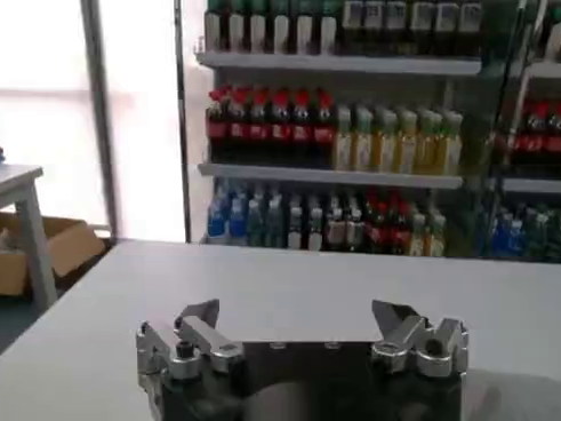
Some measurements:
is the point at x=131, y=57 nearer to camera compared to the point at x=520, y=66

no

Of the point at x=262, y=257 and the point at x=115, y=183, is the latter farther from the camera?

yes

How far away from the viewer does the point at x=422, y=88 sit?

153 cm, roughly.

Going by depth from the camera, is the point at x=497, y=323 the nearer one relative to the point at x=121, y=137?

yes

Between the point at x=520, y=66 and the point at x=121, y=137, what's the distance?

Roughly 176 cm in a straight line.

